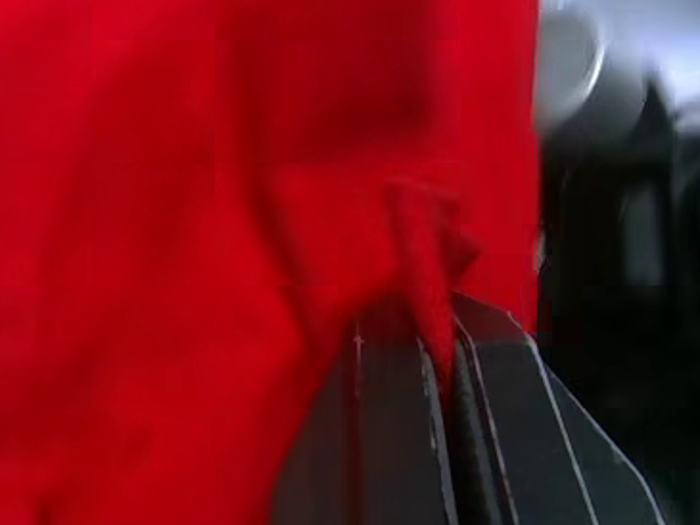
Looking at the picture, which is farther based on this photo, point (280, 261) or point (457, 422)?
point (280, 261)

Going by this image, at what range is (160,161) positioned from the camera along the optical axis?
0.344ft

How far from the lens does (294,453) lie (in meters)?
0.070

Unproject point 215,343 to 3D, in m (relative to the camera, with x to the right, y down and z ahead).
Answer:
(-0.017, 0.011, 0.098)

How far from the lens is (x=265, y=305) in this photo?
99 millimetres

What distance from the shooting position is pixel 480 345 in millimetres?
75

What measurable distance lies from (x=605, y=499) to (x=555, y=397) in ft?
0.035

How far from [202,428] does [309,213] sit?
0.031m

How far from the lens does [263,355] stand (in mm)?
96

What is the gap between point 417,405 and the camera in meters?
0.070

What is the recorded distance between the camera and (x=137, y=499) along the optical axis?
0.089 metres

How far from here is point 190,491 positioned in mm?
89

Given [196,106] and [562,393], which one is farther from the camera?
[196,106]

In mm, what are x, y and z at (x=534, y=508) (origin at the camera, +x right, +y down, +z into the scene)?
(15, 20, 62)

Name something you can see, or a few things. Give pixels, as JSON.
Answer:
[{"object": "red fabric", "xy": [432, 227]}]

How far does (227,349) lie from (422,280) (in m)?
0.029

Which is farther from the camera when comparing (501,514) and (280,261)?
(280,261)

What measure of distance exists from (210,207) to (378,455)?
5.1 centimetres
